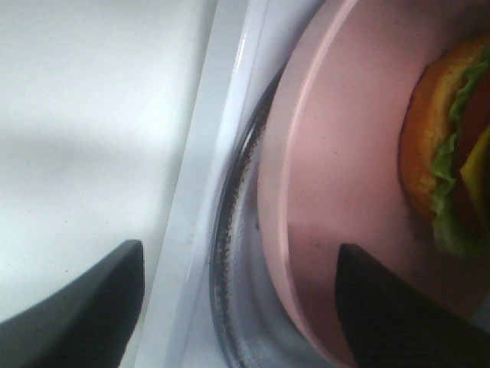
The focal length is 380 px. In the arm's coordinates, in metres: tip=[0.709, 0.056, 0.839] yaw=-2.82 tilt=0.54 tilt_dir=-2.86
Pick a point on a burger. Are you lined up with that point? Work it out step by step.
Burger: at (452, 153)
Where the gripper would land: (190, 214)
Gap right in the image ≈ 0.106 m
Gap up in the image ≈ 0.020 m
Image right, in the arm's axes = (cos(yaw), sin(yaw)) = (cos(-2.82), sin(-2.82)) = (-0.949, -0.316)
Image up, in the arm's axes = (-sin(yaw), cos(yaw)) = (0.316, -0.949)
Move = gap right × image right + gap up × image up = 0.106 × (-0.949, -0.316) + 0.020 × (0.316, -0.949) = (-0.094, -0.052) m
Target = tip + move = (0.709, 0.056) + (-0.094, -0.052) = (0.615, 0.004) m
Distance to move = √((-0.094)² + (-0.052)²) = 0.107 m
Lined up (within 0.02 m)? 0.107 ≥ 0.02, so no
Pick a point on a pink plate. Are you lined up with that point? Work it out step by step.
Pink plate: at (344, 153)
Where the gripper would land: (190, 214)
Gap right in the image ≈ 0.073 m
Gap up in the image ≈ 0.016 m
Image right, in the arm's axes = (cos(yaw), sin(yaw)) = (cos(-2.82), sin(-2.82)) = (-0.949, -0.316)
Image up, in the arm's axes = (-sin(yaw), cos(yaw)) = (0.316, -0.949)
Move = gap right × image right + gap up × image up = 0.073 × (-0.949, -0.316) + 0.016 × (0.316, -0.949) = (-0.064, -0.038) m
Target = tip + move = (0.709, 0.056) + (-0.064, -0.038) = (0.645, 0.018) m
Distance to move = √((-0.064)² + (-0.038)²) = 0.074 m
Lined up (within 0.02 m)? 0.074 ≥ 0.02, so no
